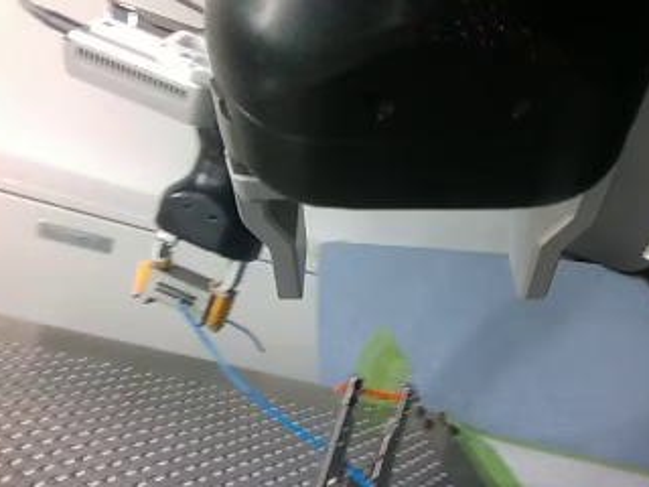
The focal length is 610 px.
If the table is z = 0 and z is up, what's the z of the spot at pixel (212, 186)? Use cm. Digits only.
20.8
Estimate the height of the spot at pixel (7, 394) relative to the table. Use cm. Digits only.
0.0
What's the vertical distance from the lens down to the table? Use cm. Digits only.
24.8
